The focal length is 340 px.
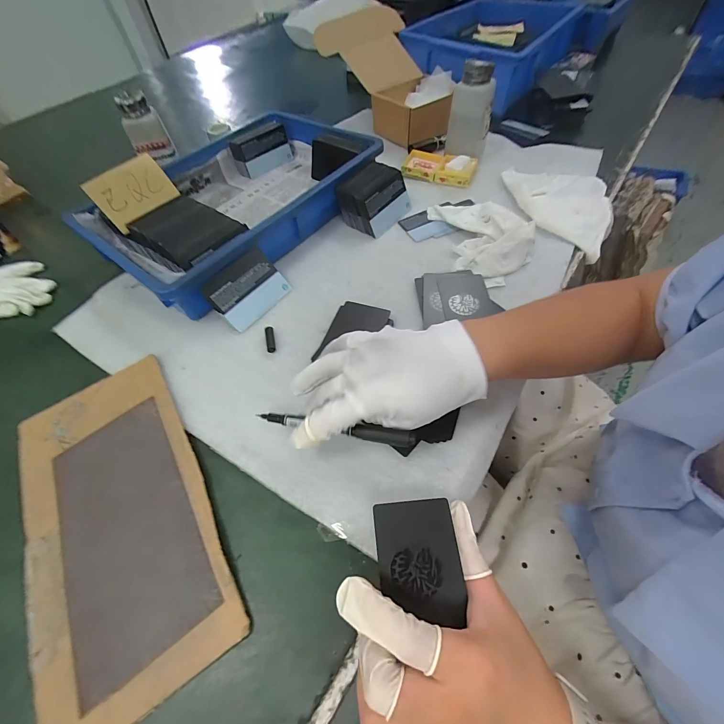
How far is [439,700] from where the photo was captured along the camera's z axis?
0.540 ft

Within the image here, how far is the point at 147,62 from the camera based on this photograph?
1237mm

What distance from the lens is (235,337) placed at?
38.0 cm

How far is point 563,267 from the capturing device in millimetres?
425

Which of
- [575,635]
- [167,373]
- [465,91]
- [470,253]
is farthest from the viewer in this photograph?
[465,91]

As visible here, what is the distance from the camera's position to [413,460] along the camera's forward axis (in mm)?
291

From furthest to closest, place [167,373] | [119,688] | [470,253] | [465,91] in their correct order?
[465,91], [470,253], [167,373], [119,688]

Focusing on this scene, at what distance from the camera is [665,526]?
0.649 feet

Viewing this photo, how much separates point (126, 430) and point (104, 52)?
4.430 feet

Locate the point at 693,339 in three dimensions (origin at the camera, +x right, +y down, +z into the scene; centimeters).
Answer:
(23.0, -1.6, 23.7)

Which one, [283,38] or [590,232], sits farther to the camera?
[283,38]

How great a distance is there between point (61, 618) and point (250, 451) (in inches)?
6.54

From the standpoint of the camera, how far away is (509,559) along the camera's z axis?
12.77 inches

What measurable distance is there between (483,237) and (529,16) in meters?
0.752

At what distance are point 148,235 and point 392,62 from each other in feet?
2.054

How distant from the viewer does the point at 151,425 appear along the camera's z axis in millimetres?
321

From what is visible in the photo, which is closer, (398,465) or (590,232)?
(398,465)

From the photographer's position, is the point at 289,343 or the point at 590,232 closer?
the point at 289,343

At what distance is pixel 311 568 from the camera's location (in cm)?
25.9

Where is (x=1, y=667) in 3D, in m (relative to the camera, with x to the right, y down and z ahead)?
(-0.247, 0.209, 0.234)

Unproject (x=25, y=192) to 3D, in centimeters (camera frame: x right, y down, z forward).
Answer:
(-56.7, -28.5, 57.5)

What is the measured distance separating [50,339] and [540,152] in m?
0.758

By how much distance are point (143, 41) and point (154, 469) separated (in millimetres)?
1623
